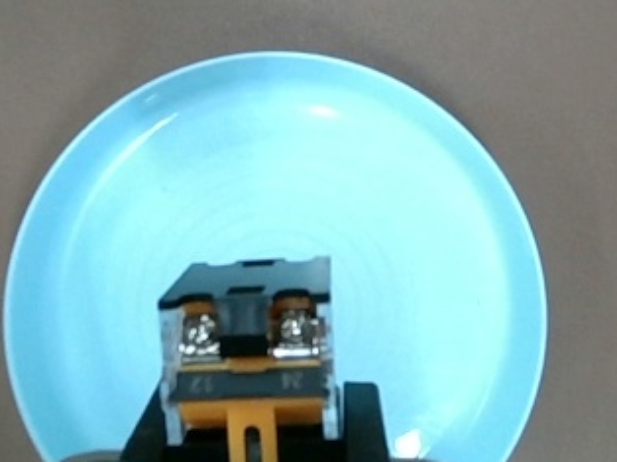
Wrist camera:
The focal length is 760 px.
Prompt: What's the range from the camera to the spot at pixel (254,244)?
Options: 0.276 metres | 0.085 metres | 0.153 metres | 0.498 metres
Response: 0.276 metres

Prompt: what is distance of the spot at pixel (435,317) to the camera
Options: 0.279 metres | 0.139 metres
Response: 0.279 metres

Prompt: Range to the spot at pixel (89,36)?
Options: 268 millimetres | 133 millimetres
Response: 268 millimetres

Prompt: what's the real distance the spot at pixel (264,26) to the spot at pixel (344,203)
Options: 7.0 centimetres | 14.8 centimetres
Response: 7.0 centimetres

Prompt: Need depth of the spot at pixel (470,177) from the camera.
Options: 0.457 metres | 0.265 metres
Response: 0.265 metres

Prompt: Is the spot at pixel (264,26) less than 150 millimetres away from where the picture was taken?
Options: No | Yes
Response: No

